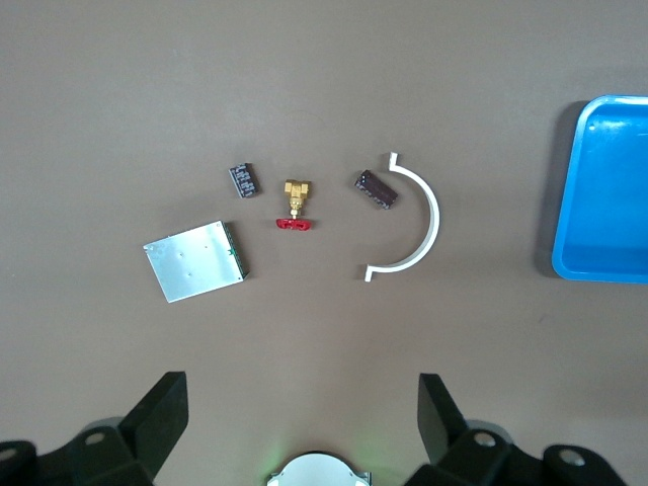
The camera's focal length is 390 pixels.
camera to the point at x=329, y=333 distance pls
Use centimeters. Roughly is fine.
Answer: 66 centimeters
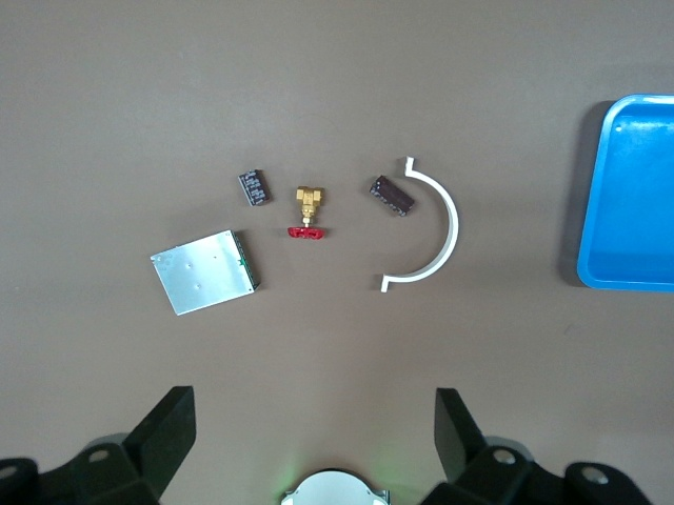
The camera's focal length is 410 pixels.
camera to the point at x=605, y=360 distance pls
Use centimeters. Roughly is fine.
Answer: 64 centimeters
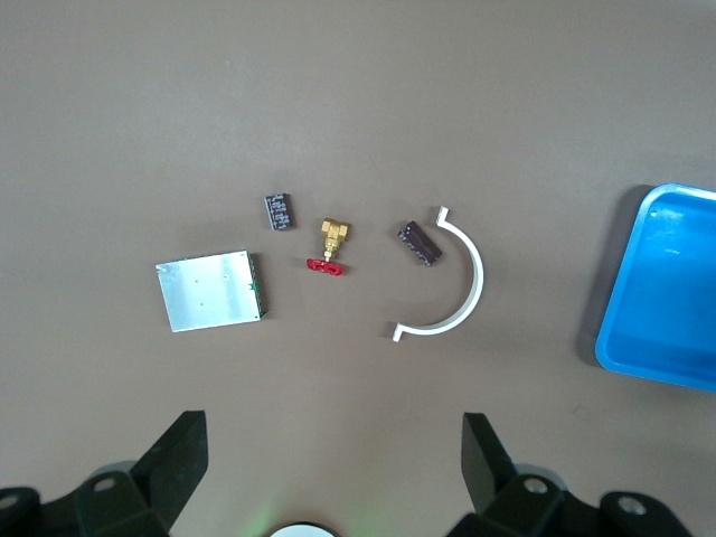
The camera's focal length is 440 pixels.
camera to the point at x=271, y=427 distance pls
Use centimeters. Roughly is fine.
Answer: 67 centimeters
